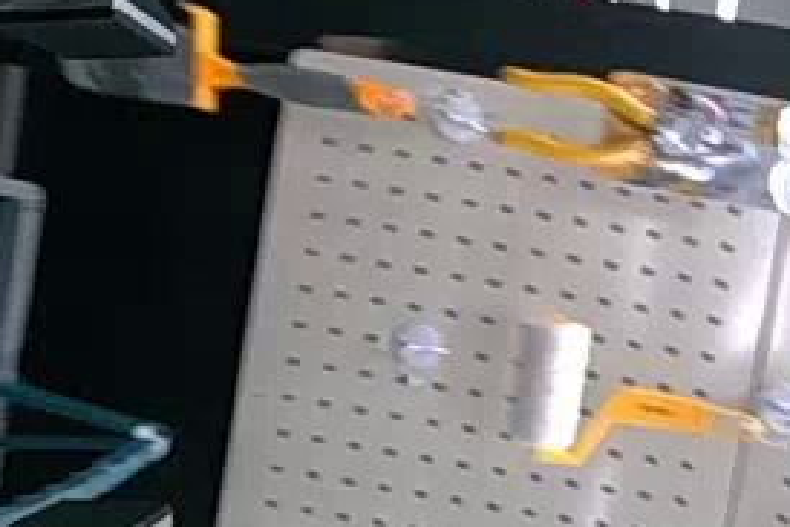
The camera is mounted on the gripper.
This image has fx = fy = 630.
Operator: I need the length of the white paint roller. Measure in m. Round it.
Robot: ~0.08 m.
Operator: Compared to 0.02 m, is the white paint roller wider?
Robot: Yes.
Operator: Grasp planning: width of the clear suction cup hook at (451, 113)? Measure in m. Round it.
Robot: ~0.03 m.
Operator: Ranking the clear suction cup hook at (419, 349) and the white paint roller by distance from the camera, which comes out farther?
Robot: The clear suction cup hook.
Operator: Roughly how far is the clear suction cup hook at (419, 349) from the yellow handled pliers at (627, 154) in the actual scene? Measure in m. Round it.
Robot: ~0.21 m.
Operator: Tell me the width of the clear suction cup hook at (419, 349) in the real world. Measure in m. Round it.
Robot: ~0.04 m.
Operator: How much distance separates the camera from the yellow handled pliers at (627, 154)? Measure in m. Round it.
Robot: ~0.39 m.
